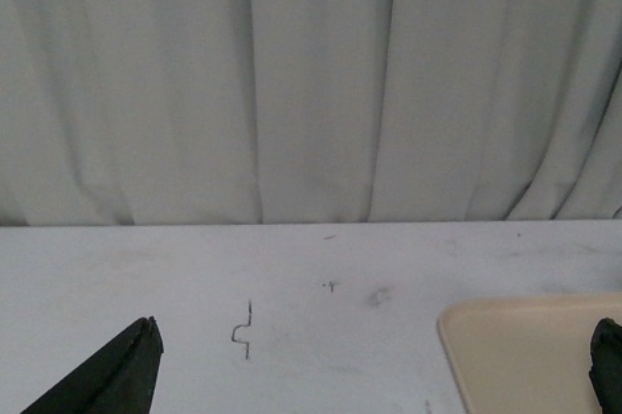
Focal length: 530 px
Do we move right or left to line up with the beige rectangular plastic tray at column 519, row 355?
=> right
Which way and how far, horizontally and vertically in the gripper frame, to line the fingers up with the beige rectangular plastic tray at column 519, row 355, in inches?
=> right: 6.2, down: 9.7
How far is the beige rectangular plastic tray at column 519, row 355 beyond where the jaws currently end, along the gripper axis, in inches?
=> 9.3
